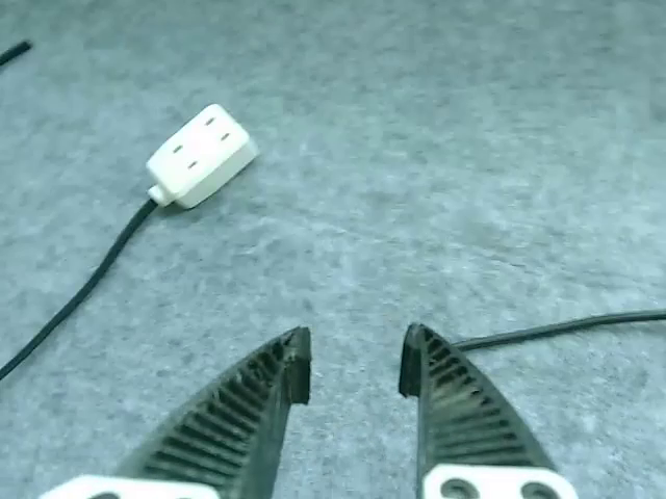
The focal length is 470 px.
Q1. How far is the white socket block at [202, 156] from where the picture was taken? Use a full sentence.
A1. The z-distance from the camera to the white socket block at [202, 156] is 0.228 meters.

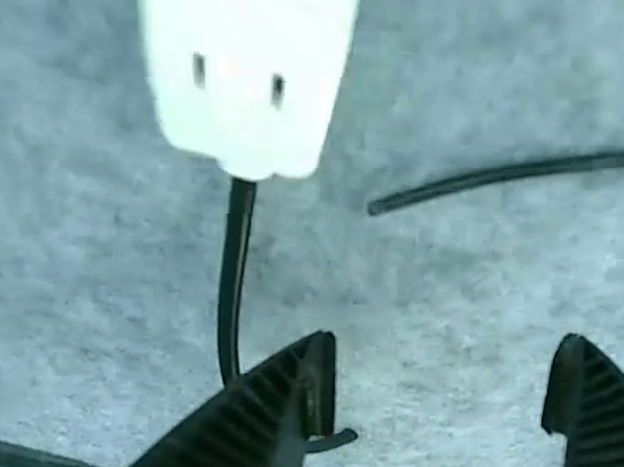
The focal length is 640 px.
Q2. How far is pixel [428, 433] from where the picture was taken? Use a full sentence.
A2. The z-distance from the camera to pixel [428, 433] is 0.214 meters.

